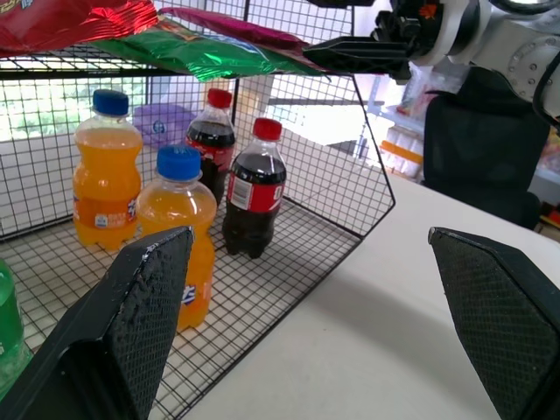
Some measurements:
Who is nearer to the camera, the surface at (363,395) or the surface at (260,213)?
The surface at (363,395).
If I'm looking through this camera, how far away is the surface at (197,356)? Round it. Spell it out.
Eleven inches.
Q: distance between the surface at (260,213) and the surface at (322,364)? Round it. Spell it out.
Six inches.
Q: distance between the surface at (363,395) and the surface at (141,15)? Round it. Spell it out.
Twelve inches.
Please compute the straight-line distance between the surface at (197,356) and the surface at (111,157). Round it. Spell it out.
Seven inches.
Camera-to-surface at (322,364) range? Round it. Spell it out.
Eleven inches.
